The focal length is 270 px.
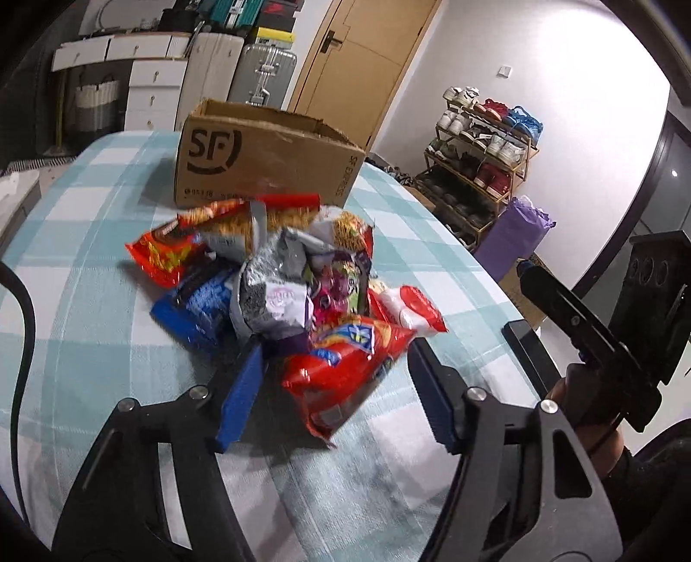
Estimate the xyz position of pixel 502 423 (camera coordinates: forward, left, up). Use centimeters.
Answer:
(5.4, -4.5, -4.2)

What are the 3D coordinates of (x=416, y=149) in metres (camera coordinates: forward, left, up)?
(2.699, -0.872, 1.373)

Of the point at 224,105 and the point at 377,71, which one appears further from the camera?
the point at 377,71

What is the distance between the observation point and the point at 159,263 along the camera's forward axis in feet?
0.65

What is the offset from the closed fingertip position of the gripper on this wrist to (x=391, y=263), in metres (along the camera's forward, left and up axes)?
(0.291, -0.084, 0.047)

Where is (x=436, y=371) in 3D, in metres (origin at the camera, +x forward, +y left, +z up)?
(0.086, -0.035, -0.036)

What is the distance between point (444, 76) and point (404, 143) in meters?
1.01

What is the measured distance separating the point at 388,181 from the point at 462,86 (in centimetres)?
241.9

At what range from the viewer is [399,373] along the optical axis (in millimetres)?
252

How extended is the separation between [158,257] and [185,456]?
209 millimetres

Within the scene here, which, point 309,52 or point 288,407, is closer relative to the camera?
point 288,407

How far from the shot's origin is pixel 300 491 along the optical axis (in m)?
0.14

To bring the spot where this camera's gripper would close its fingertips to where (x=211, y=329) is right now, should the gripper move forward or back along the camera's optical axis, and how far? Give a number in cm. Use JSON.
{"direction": "forward", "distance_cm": 5.2}

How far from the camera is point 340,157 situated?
0.35 m

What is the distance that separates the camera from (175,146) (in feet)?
1.52

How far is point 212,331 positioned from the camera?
183mm

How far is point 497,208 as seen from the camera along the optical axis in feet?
5.81

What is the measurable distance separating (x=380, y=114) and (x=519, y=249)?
236.2 cm

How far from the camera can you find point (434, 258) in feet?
1.61

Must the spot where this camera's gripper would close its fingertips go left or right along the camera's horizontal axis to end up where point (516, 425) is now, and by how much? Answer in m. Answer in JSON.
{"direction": "right", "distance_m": 0.053}

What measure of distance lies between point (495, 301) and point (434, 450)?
0.35 meters

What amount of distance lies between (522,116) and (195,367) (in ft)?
7.79

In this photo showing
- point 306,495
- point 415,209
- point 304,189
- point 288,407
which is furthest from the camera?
point 415,209

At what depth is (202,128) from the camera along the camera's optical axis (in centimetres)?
26.0

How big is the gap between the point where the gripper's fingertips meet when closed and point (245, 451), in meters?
0.12

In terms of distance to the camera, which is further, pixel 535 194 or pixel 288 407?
pixel 535 194

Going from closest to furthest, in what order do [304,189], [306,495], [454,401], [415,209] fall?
[454,401] → [306,495] → [304,189] → [415,209]
